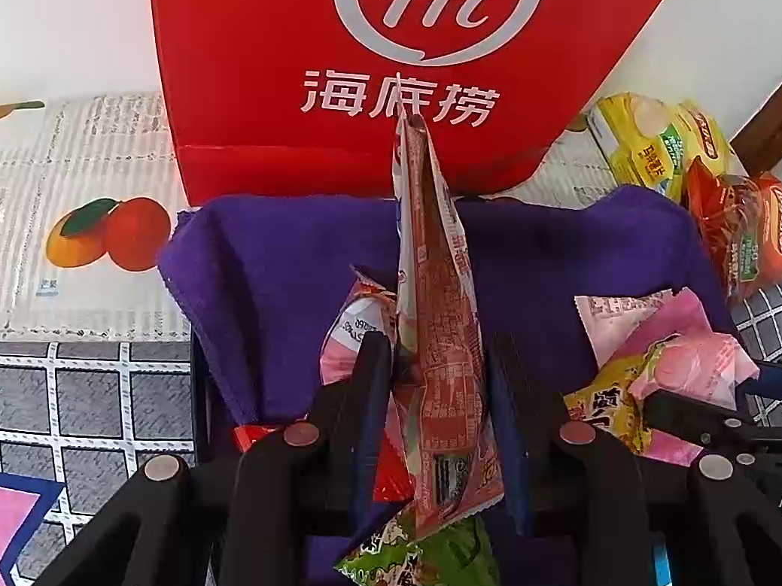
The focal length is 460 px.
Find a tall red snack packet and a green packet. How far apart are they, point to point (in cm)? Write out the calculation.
Tall red snack packet: at (442, 372), depth ≈ 10.6 cm
Green packet: at (445, 576), depth ≈ 12.0 cm
Gap in the image plane ≈ 8.0 cm
Depth gap = 12.0 − 10.6 = 1.4 cm
Distance = √(gap in the image plane² + depth gap²) = √(8.0² + 1.4²) = 8.1 cm
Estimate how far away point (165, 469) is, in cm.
6.1
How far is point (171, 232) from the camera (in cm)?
23.4
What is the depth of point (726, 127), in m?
0.550
